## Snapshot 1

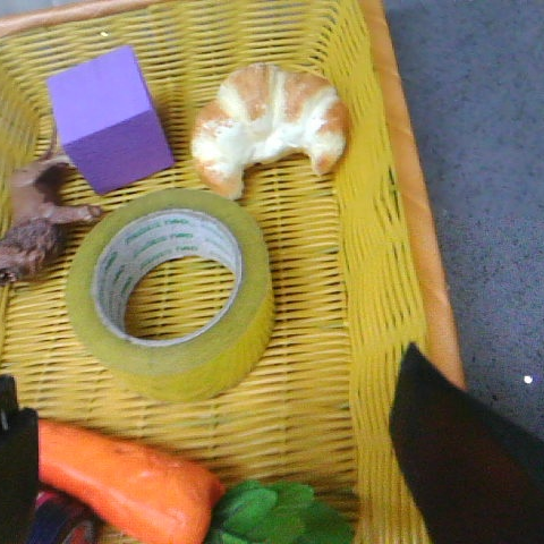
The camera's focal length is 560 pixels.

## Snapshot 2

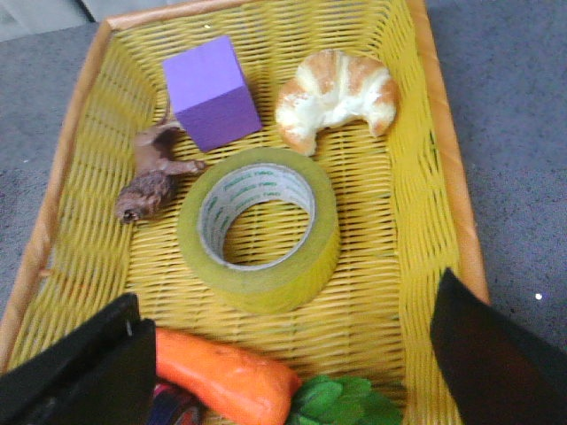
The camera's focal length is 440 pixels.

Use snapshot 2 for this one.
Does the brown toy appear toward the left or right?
left
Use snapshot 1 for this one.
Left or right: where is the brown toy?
left
